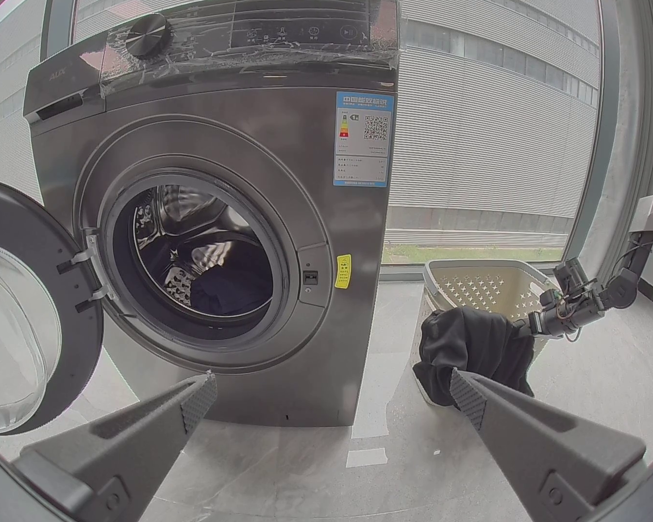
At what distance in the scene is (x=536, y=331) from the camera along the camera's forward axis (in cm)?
43.8

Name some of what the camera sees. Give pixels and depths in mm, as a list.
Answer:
- grey front-loading washing machine (252,168): 296 mm

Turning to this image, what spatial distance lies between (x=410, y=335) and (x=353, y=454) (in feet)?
1.598

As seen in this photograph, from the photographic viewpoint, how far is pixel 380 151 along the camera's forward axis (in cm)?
28.7

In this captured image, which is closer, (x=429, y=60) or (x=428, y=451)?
(x=428, y=451)

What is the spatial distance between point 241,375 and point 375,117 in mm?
507

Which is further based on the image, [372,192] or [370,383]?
[370,383]

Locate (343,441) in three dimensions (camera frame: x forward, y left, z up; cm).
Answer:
(56.5, -4.2, -45.9)

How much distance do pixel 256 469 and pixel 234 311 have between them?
0.389m

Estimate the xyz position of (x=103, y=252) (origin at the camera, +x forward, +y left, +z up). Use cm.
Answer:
(34.9, 38.3, 1.0)

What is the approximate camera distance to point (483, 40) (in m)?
0.779

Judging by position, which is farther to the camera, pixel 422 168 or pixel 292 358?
pixel 422 168

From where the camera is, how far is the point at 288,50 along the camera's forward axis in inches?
8.61

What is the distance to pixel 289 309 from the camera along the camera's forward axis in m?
0.402

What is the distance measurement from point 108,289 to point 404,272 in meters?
1.153

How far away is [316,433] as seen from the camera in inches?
23.04

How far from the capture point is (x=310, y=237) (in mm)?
343

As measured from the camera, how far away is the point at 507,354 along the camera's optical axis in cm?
46.8
